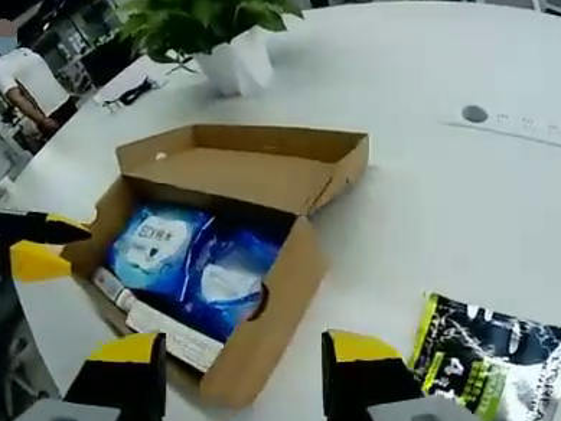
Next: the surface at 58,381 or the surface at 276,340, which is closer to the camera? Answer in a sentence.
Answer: Weighing the surface at 58,381 against the surface at 276,340 for camera distance, the nearer is the surface at 276,340.
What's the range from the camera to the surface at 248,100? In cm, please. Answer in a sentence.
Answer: Judging by eye, the surface at 248,100 is 58.2 centimeters from the camera.
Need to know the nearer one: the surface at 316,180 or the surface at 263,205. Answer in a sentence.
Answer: Between the surface at 316,180 and the surface at 263,205, the one closer to the camera is the surface at 263,205.
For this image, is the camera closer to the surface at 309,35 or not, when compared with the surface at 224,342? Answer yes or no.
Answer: No
